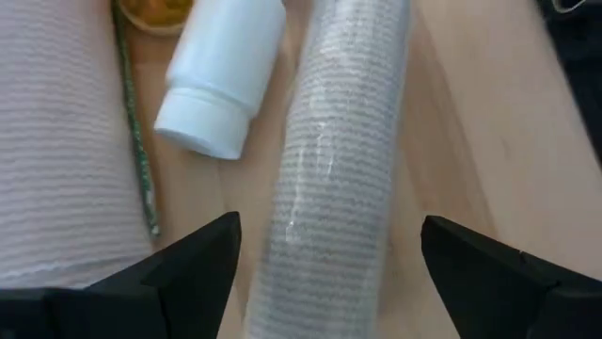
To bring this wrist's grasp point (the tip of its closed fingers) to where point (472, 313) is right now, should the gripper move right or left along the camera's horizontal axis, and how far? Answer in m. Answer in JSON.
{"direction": "right", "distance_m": 0.034}

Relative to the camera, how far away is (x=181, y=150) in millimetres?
143

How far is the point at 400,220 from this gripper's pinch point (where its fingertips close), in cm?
4.8

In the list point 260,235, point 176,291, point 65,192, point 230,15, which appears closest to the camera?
point 176,291

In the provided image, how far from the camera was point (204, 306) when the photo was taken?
76 millimetres

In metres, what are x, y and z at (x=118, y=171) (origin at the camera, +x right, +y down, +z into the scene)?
(-0.065, 0.000, 0.105)

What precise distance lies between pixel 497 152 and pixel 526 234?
1.63 inches

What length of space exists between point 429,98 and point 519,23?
71mm

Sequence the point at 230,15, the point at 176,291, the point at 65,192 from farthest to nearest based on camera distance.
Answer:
the point at 230,15 → the point at 65,192 → the point at 176,291

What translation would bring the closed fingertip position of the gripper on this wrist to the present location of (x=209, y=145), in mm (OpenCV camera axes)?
(-46, -30, 7)

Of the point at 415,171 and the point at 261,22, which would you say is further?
the point at 415,171

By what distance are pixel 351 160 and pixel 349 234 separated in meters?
0.024

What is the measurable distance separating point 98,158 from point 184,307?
0.210 feet

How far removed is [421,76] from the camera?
0.156m

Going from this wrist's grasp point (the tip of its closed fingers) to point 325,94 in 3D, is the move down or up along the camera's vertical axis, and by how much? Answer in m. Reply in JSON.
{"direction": "up", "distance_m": 0.047}

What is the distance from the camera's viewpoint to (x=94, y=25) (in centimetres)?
11.6

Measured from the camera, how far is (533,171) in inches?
5.90

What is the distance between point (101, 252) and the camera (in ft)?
0.306

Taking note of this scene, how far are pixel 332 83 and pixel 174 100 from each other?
0.188 ft

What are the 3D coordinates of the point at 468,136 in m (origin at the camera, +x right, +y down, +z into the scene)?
(0.083, -0.018, 0.152)

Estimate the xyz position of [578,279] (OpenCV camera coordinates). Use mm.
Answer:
(56, 22, 62)

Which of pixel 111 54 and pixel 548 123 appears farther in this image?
pixel 548 123

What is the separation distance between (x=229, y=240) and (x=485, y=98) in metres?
0.145

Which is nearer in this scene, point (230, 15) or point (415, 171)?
point (230, 15)

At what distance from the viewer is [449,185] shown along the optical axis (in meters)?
0.146

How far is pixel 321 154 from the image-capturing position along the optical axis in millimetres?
102

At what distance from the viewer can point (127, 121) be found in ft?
0.406
